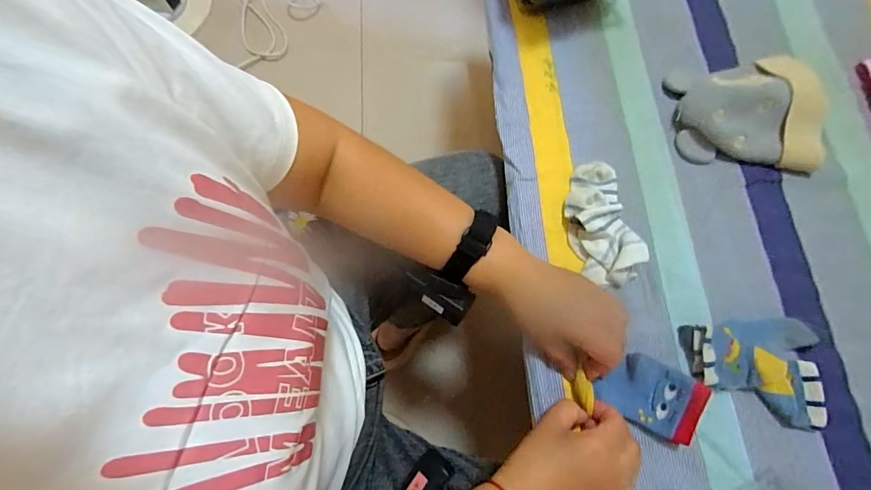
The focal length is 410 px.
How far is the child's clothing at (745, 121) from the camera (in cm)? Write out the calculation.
Edge pixels: (663, 89), (825, 90)
True size ~ 18.3 cm
Size in the image = sqrt((825 - 663)**2 + (90 - 89)**2) = 162 px
Distance from the camera = focal length * true size / size in the image = 410 * 18.3 / 162 = 46.3 cm
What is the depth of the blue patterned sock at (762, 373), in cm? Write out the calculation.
Edge pixels: (690, 373), (820, 374)
True size ~ 12.4 cm
Size in the image = sqrt((820 - 690)**2 + (374 - 373)**2) = 130 px
Distance from the camera = focal length * true size / size in the image = 410 * 12.4 / 130 = 39.1 cm
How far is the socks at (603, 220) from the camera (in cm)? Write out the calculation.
Edge pixels: (575, 168), (625, 283)
True size ~ 13.3 cm
Size in the image = sqrt((625 - 575)**2 + (283 - 168)**2) = 125 px
Distance from the camera = focal length * true size / size in the image = 410 * 13.3 / 125 = 43.6 cm
